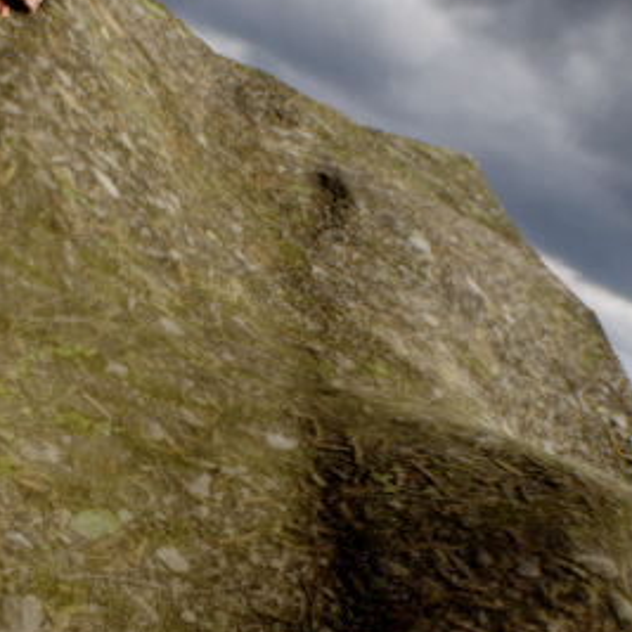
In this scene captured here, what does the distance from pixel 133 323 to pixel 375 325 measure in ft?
49.0

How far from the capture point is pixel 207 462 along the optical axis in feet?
78.9

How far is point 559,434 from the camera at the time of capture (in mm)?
49219

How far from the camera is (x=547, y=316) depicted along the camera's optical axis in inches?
2338

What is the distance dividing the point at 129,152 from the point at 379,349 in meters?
15.2

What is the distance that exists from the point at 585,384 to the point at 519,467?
3081 centimetres

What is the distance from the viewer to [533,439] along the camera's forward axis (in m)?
47.2

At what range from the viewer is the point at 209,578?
20210mm

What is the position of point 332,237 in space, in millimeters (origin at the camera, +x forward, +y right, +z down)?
(47143, 647, -4304)

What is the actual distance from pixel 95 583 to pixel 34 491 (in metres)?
3.10

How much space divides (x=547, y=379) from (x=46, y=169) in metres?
34.9

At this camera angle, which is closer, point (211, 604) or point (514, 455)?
point (211, 604)

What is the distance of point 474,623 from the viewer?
66.7ft

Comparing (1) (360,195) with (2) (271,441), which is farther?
(1) (360,195)

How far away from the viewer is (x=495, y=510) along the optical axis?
23.8 m

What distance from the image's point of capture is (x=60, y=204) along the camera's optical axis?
30.1 metres

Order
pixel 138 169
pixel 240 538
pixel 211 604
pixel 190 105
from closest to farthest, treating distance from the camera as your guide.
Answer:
pixel 211 604, pixel 240 538, pixel 138 169, pixel 190 105

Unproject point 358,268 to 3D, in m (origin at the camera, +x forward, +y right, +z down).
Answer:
(45.60, 2.11, -2.42)

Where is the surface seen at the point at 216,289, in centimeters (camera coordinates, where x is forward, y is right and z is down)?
(3522, -466, -110)

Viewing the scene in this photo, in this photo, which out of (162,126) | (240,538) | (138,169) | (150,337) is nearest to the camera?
(240,538)

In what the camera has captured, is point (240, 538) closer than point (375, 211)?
Yes

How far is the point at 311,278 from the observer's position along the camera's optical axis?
1646 inches

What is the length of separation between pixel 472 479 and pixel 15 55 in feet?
87.6
